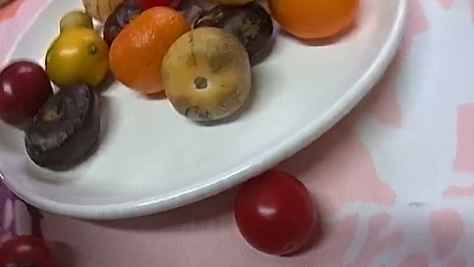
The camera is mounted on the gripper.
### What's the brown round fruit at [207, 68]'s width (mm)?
Best guess: 38 millimetres.

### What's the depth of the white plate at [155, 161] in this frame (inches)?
Its depth is about 6.8 inches.

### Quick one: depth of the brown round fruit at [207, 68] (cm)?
14.9 centimetres from the camera.

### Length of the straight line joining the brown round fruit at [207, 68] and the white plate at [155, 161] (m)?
That's roughly 0.052 metres.

